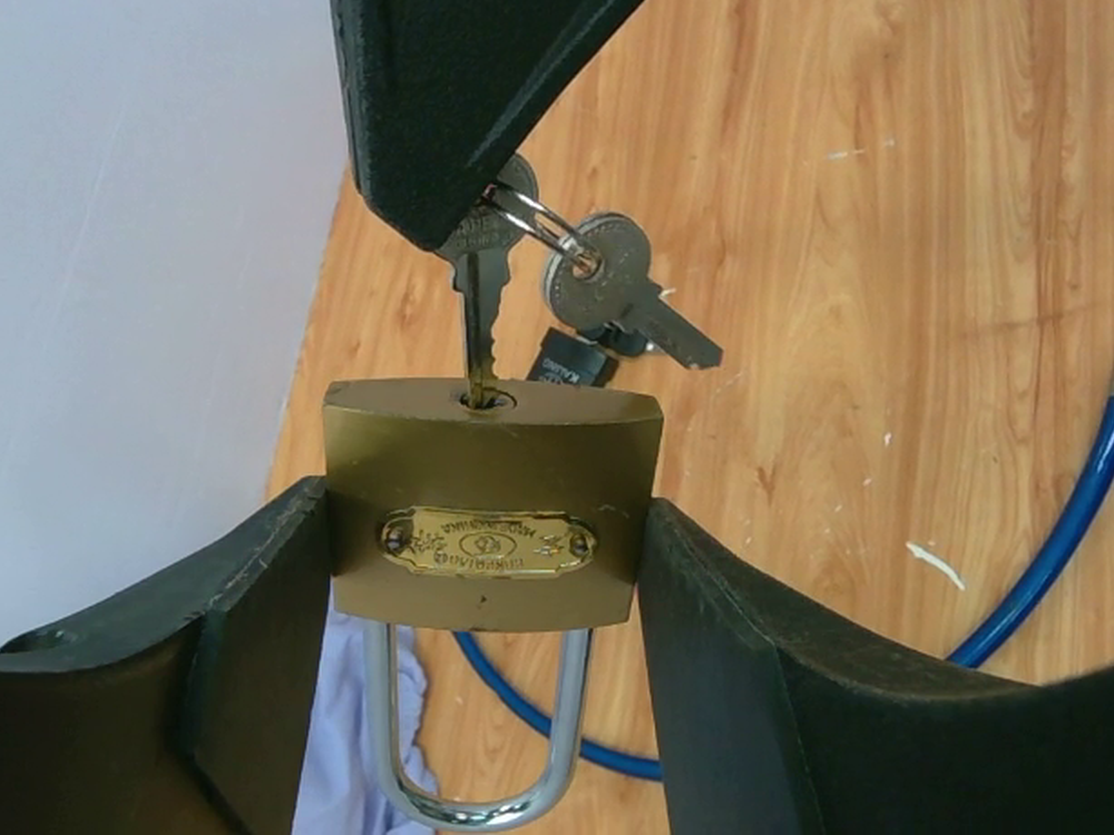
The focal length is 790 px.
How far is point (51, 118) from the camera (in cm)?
63.2
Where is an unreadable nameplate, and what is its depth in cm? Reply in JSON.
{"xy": [454, 543], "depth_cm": 13.3}
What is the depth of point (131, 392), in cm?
68.1
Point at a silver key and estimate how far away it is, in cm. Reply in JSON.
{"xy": [599, 298], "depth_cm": 12.7}
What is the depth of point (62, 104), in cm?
63.8
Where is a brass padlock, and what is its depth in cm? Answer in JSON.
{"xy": [487, 498], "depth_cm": 13.0}
